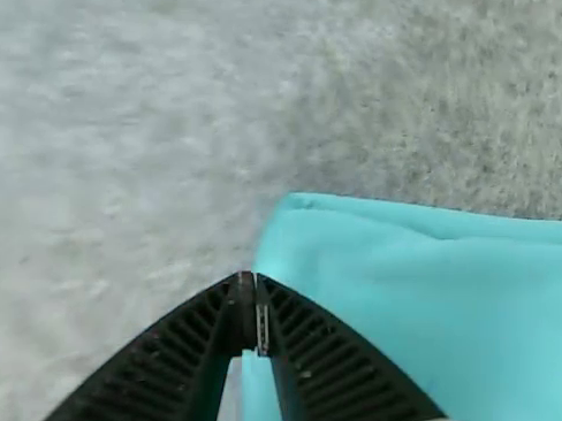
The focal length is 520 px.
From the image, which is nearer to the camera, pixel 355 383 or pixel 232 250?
pixel 355 383

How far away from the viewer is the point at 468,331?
0.139 m

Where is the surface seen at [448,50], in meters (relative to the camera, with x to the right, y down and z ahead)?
(0.054, -0.052, 0.171)

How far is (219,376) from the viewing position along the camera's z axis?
0.108 meters

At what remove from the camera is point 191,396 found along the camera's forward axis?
8.8cm

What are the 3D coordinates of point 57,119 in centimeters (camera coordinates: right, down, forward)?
(-6.8, -2.8, 15.8)

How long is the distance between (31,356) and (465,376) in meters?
0.130

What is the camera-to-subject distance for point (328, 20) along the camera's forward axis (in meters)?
0.164

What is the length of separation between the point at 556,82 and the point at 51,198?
6.64 inches

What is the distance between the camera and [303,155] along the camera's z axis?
0.169m

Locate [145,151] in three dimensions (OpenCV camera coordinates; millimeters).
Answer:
(-42, -18, 163)

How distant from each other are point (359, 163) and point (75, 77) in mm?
93

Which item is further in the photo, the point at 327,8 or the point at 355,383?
the point at 327,8

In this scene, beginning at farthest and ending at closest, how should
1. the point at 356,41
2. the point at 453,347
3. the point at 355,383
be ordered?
the point at 356,41 → the point at 453,347 → the point at 355,383

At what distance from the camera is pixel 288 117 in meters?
0.167

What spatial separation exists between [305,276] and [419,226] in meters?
0.038

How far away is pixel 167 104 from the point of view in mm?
162

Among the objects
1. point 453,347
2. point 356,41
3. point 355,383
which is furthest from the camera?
point 356,41

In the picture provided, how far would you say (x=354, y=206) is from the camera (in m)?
0.167

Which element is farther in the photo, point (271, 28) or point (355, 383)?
point (271, 28)

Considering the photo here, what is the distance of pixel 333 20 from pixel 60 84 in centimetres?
8.6

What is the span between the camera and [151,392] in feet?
0.287

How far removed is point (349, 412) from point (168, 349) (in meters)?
0.035
